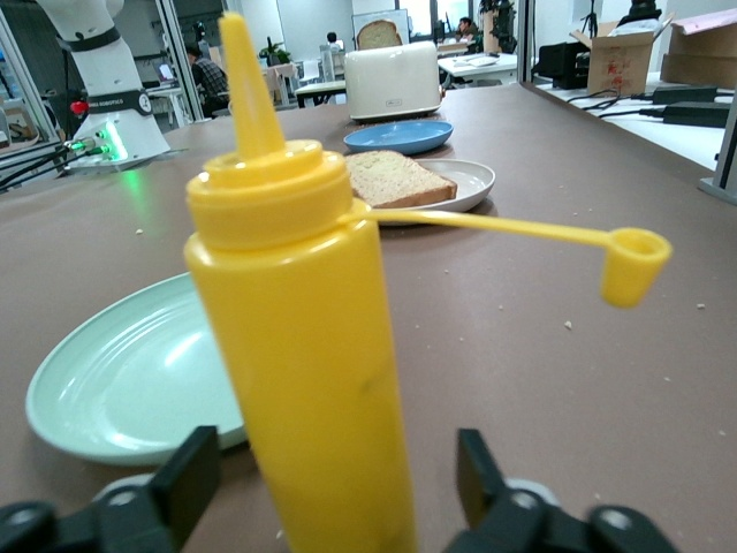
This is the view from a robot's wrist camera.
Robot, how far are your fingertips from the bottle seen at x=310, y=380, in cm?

Around 6.8 centimeters to the bottle seen at x=310, y=380.

